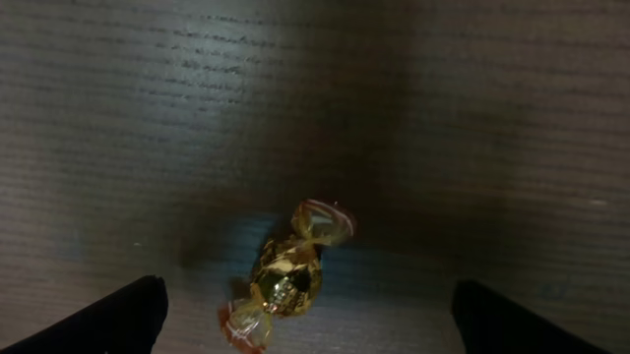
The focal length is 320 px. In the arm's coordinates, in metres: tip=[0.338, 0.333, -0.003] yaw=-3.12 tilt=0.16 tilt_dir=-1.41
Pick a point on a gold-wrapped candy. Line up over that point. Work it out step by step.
Gold-wrapped candy: pixel (285, 285)
Going straight down, the gripper lands at: (314, 278)
Error right in the image ≈ -0.008 m
Error up in the image ≈ 0.001 m
Image right, in the arm's axes = (cos(yaw), sin(yaw)) = (cos(-3.12), sin(-3.12)) = (-1.000, -0.022)
Image up, in the arm's axes = (-sin(yaw), cos(yaw)) = (0.022, -1.000)
Move = error right × image right + error up × image up = -0.008 × (-1.000, -0.022) + 0.001 × (0.022, -1.000) = (0.008, -0.001) m
New position = tip + move = (0.338, 0.333) + (0.008, -0.001) = (0.346, 0.332) m
Distance to move = √(0.008² + (-0.001)²) = 0.008 m
Lined up already (within 0.02 m)? 0.008 < 0.02, so yes
